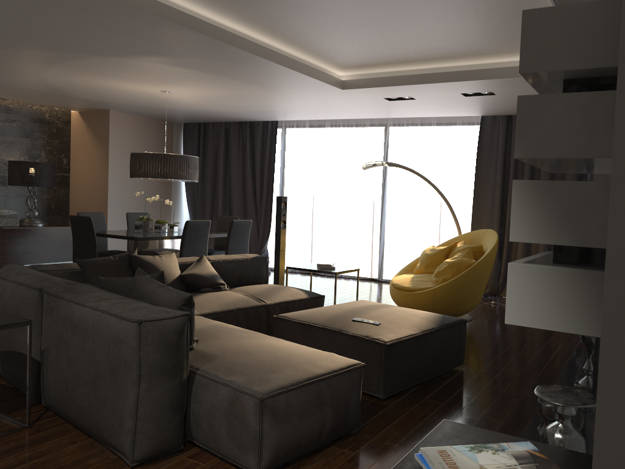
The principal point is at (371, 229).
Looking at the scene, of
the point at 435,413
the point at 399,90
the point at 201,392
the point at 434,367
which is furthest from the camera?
the point at 399,90

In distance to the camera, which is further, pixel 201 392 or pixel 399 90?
pixel 399 90

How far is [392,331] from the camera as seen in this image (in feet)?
11.6

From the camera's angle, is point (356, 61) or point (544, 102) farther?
point (356, 61)

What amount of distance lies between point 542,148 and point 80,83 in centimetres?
665

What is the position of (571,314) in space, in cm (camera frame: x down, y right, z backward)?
(18, 41, -111)

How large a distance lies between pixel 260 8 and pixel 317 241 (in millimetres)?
5152

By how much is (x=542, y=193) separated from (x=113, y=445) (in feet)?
7.62

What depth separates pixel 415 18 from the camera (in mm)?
4168

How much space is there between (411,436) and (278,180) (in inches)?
269

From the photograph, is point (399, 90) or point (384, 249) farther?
point (384, 249)

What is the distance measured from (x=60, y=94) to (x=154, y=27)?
4.00 metres

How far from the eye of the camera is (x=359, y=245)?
8.68 m

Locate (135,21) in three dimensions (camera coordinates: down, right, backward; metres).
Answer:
(-1.53, -1.74, -3.96)

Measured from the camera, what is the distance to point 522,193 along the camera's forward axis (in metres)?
1.15

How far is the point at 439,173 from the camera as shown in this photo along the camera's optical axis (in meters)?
8.11

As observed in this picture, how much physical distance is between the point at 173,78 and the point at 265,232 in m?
3.77

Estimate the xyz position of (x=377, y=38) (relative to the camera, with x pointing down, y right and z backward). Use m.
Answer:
(-1.68, 0.05, -4.72)

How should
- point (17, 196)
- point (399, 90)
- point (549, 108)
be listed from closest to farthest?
point (549, 108) < point (399, 90) < point (17, 196)

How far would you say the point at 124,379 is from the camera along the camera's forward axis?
7.91ft

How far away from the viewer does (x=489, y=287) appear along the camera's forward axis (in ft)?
24.5

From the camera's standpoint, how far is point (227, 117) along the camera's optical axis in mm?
8560

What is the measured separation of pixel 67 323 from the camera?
9.05 feet
